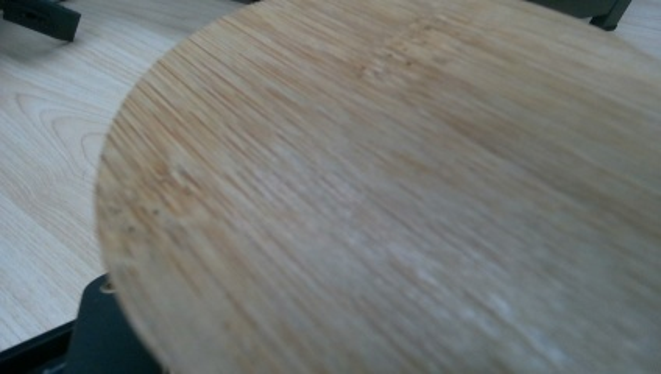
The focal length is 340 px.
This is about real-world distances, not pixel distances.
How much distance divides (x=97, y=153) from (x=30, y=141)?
0.148 feet

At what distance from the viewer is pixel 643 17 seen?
250mm

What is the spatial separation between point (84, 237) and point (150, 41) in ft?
0.572

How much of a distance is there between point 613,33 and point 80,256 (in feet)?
1.150

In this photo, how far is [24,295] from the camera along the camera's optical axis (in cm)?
13.3

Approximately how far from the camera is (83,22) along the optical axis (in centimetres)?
28.1

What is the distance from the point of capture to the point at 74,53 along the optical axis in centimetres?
25.0

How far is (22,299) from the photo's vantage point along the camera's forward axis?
132 mm

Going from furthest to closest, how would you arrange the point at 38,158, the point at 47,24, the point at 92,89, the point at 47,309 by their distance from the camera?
the point at 47,24
the point at 92,89
the point at 38,158
the point at 47,309

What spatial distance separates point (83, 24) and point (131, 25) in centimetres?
4.5

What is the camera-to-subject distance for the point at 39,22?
240 millimetres

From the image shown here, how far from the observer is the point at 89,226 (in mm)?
152

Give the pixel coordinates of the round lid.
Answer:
(406,187)

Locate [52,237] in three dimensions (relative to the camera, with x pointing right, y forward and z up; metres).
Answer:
(-0.123, 0.149, -0.023)

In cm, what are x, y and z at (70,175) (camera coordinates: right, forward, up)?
(-13.3, 17.3, 0.6)

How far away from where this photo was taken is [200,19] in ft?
0.902

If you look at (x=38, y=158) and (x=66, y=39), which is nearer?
(x=38, y=158)

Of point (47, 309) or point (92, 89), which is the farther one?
point (92, 89)
